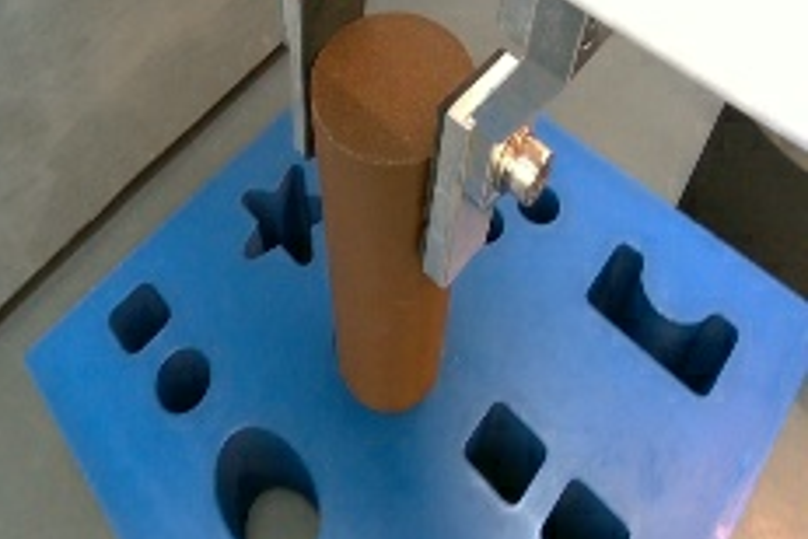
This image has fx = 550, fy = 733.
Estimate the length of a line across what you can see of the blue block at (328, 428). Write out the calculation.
Actual size ≈ 26.2 cm
Edge pixels: (64, 428), (778, 428)
Apparent size = 778 − 64 = 714 px
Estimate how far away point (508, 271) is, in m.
0.23
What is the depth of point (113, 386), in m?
0.22
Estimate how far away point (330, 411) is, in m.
0.21
